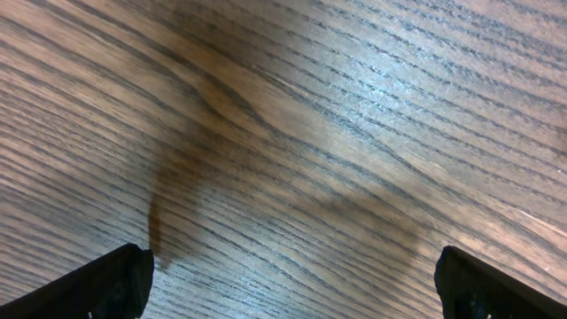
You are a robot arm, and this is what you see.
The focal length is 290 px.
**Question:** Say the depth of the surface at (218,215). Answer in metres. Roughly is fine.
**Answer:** Around 0.10 metres.

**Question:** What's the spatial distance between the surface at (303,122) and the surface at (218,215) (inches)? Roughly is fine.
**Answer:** I get 2 inches.

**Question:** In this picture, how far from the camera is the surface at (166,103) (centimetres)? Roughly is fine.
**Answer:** Roughly 9 centimetres from the viewpoint.

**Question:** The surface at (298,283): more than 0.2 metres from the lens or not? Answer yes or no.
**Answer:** No

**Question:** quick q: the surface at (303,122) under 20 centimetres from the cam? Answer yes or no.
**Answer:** Yes

